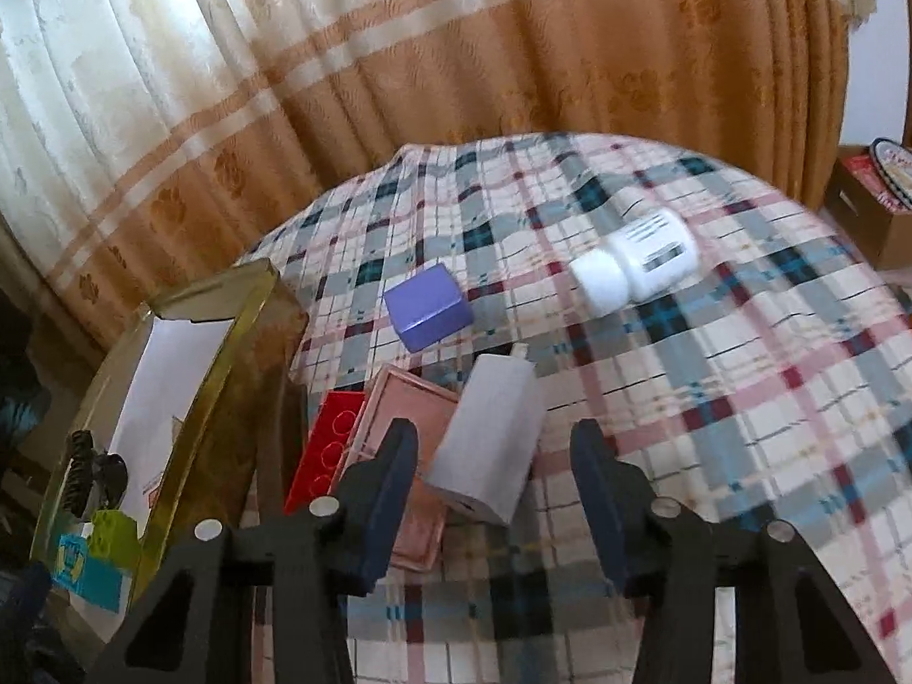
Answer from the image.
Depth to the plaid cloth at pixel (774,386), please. 12.9 cm
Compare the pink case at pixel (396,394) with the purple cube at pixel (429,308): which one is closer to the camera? the pink case
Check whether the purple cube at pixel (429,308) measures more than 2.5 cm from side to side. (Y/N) Y
